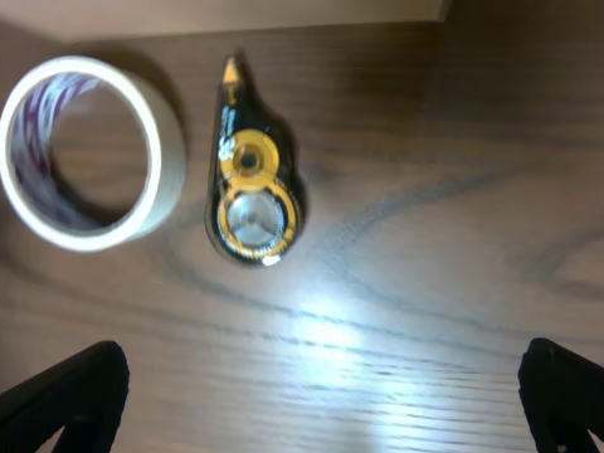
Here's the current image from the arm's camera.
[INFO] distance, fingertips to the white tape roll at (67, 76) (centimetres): 19
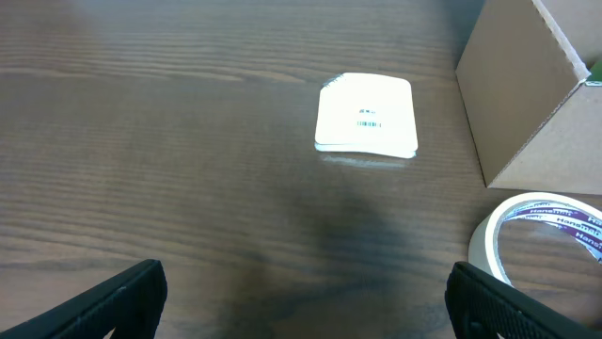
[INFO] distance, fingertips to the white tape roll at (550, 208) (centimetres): 19
